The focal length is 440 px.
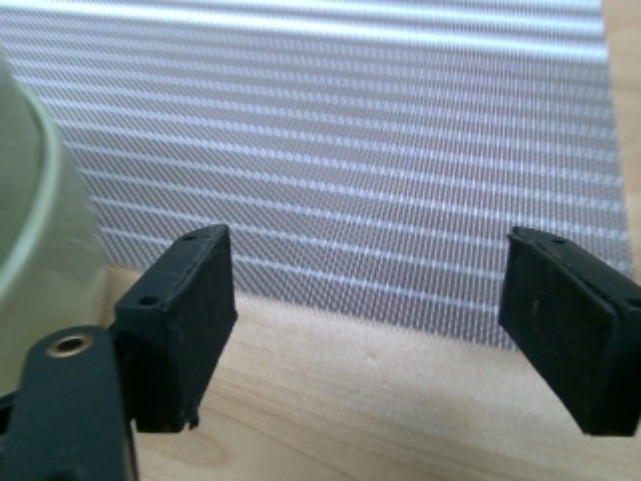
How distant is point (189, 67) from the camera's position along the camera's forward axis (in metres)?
0.226

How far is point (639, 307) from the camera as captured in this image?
0.066 metres

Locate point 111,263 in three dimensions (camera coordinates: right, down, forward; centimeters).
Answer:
(-7.8, 0.9, 16.3)

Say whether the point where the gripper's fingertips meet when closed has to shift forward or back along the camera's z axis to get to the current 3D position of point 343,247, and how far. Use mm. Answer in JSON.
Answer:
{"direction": "forward", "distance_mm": 46}

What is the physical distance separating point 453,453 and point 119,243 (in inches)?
5.40

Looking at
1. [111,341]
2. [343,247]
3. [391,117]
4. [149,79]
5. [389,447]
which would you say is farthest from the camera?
[149,79]

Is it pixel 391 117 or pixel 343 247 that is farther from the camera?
pixel 391 117

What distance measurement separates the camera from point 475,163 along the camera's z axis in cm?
17.4

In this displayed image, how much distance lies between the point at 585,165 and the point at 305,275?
11.9cm

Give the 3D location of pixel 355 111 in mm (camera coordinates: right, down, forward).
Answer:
(16, -58, 197)

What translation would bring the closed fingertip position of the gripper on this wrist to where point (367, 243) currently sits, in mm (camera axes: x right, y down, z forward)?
(6, -6, 46)

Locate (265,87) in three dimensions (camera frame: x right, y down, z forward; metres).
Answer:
(-0.027, -0.074, 0.211)

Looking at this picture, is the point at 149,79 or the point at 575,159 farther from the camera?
the point at 149,79

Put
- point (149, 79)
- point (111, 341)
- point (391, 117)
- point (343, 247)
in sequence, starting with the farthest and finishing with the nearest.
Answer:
point (149, 79), point (391, 117), point (343, 247), point (111, 341)

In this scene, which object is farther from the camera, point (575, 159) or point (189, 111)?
point (189, 111)

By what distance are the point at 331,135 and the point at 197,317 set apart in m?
0.128

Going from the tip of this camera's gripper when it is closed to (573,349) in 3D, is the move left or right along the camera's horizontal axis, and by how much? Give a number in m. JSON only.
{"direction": "right", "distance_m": 0.033}

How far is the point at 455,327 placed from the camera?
13.8 centimetres

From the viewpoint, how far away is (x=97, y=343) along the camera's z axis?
6.5 cm

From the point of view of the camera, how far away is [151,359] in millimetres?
70

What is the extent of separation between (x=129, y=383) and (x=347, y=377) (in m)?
0.078

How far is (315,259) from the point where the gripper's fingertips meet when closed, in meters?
0.046

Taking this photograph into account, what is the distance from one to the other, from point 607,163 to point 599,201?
2.1cm

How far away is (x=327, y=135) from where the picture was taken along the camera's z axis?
0.190 metres

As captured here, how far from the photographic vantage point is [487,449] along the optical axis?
0.389ft

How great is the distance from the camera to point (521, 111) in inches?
7.41

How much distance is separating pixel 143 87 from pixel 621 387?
0.228 metres
